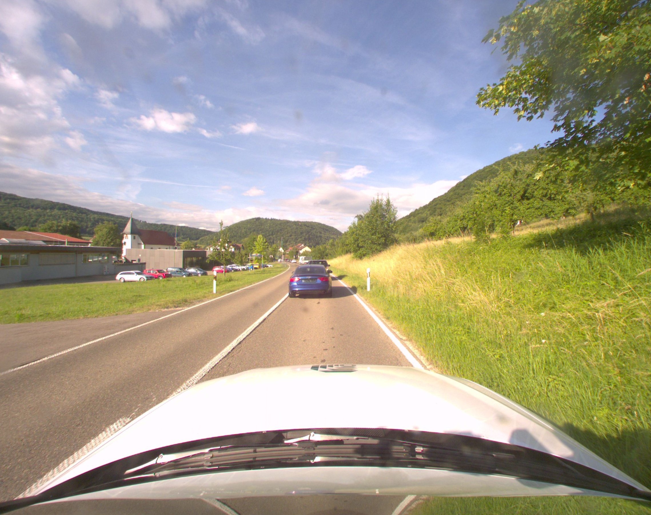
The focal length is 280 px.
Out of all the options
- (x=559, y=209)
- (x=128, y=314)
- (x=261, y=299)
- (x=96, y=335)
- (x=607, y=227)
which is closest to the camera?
(x=96, y=335)

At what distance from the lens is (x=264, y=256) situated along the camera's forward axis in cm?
6552

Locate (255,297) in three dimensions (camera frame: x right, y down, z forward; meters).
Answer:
(-2.98, 1.68, 11.82)

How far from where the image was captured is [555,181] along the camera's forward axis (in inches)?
244

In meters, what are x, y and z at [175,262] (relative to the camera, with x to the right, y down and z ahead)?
(-36.17, 1.24, 67.45)

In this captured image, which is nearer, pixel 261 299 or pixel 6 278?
pixel 261 299

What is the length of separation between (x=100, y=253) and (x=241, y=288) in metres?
46.7

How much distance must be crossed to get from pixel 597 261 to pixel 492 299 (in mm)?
2259

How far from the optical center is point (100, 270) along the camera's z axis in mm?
48439

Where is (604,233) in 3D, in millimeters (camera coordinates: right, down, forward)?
(7785, -652, 7602)

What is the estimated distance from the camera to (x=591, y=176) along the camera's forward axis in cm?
555

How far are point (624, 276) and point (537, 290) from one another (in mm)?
1520

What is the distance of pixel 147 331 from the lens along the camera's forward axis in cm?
621

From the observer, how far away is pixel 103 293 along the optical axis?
20.3 metres

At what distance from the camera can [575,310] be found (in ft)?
15.7

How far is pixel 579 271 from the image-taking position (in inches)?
243

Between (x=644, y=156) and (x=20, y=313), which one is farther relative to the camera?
(x=20, y=313)

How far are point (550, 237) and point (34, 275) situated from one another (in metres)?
55.9

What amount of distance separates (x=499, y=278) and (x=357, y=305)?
170 inches

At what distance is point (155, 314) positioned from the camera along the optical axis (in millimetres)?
8332

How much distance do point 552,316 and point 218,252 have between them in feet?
120

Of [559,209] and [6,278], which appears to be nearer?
[559,209]

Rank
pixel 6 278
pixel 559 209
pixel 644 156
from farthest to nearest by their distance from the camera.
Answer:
pixel 6 278
pixel 559 209
pixel 644 156
